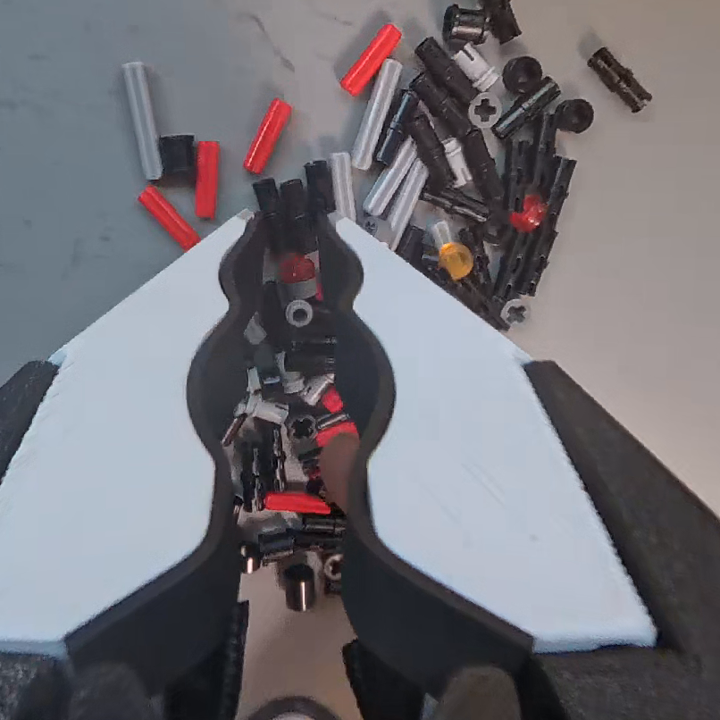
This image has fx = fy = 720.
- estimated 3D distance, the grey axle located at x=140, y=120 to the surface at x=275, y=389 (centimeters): 6
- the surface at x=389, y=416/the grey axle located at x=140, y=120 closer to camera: surface at x=389, y=416
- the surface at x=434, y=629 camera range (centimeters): 7
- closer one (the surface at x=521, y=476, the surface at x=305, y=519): surface at x=521, y=476
